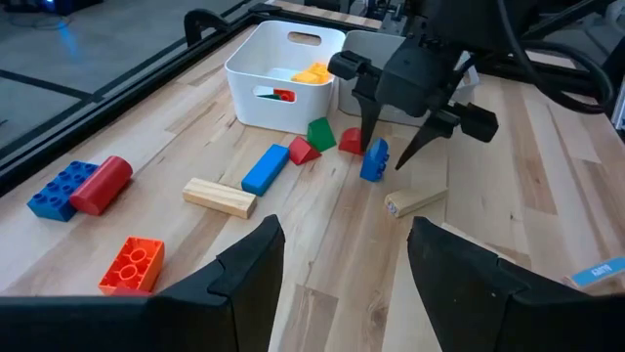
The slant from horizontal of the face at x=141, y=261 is 8 degrees.
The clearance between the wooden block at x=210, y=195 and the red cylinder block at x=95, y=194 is 6.3 centimetres.
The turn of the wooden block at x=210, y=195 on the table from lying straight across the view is 17 degrees.
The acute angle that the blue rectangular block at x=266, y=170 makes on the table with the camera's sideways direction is 66 degrees.
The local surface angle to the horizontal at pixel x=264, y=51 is 87 degrees.
